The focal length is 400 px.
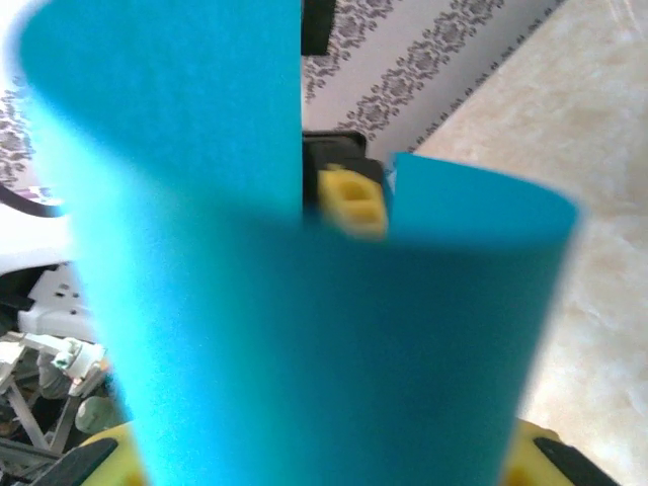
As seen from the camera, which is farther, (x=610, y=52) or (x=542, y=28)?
(x=542, y=28)

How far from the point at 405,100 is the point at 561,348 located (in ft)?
1.660

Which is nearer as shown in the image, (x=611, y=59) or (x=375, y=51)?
(x=611, y=59)

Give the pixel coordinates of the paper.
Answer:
[304,334]

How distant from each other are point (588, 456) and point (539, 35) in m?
0.582

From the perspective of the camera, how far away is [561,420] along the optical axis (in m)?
0.311

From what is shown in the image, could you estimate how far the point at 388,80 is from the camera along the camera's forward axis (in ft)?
2.232

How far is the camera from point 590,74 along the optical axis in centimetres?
48.3

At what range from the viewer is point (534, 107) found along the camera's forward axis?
52.2 cm

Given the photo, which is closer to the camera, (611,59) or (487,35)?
(611,59)

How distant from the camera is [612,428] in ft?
0.939

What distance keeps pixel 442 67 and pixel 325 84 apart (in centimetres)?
21.1

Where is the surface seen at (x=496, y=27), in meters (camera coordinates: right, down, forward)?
(0.296, -0.377, 0.676)

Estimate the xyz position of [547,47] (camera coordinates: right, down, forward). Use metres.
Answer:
(0.324, -0.291, 0.571)

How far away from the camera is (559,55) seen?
1.780 feet

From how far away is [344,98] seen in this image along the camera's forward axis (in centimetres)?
67.8

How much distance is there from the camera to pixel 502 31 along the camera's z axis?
0.680m

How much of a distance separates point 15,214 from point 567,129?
0.557 metres
